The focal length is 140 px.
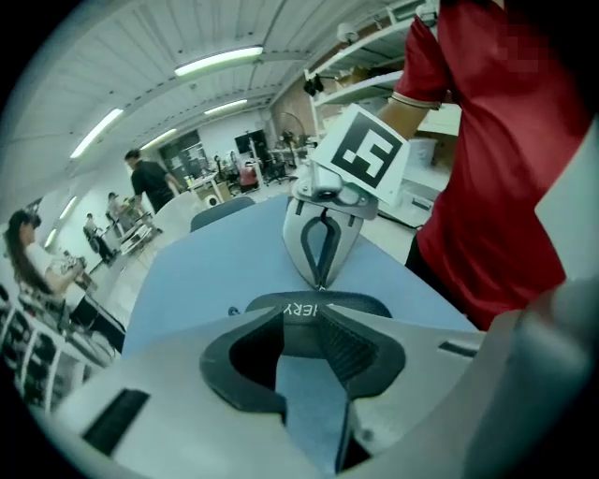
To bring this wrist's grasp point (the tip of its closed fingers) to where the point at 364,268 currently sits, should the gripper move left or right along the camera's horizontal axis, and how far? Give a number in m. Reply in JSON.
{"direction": "right", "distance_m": 0.095}

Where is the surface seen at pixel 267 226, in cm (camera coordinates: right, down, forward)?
(-9.3, -3.1, 38.6)

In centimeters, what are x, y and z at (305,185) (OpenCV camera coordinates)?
(0.5, -5.3, 13.9)

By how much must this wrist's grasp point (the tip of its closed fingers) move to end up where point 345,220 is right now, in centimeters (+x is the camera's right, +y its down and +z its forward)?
(4.4, -7.4, 5.0)

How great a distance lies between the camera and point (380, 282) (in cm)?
19.3

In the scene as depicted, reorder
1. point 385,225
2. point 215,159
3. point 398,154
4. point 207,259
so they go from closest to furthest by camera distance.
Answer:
point 398,154 → point 207,259 → point 385,225 → point 215,159

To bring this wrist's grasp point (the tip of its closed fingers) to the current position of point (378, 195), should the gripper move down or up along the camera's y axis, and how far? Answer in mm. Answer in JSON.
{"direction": "up", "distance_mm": 93}

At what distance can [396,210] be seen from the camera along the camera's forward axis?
1.201 m

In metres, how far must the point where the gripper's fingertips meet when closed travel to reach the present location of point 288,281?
0.135

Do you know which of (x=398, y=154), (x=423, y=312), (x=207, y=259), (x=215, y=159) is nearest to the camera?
(x=398, y=154)

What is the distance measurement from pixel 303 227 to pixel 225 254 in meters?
0.269

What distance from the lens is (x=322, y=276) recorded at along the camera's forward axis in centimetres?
17.6

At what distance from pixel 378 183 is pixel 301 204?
0.081 meters

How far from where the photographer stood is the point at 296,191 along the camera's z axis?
0.478 feet

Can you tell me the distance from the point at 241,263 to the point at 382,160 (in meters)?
0.307

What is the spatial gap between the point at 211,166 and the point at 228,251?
4.811m

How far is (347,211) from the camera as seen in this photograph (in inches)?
6.10

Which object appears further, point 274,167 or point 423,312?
point 274,167

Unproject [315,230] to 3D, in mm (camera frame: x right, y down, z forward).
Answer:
(35, -17, 331)

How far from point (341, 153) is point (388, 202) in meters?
0.065

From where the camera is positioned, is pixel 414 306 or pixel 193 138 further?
pixel 193 138

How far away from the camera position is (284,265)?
27.1 centimetres

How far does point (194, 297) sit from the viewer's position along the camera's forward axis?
24.6 centimetres

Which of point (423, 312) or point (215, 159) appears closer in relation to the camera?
point (423, 312)

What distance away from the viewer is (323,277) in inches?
6.92

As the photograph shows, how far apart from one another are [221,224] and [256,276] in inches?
11.86

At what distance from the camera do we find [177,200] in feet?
2.315
